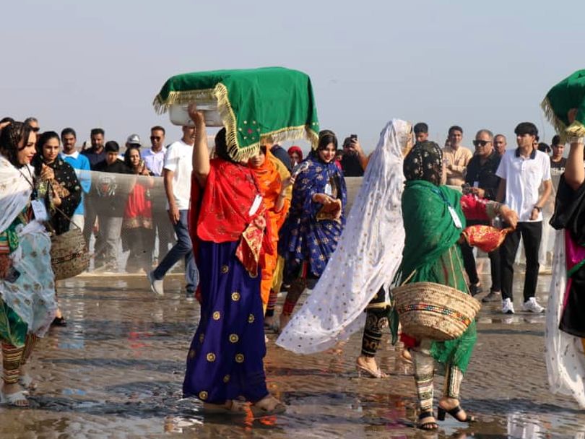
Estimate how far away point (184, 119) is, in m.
7.266
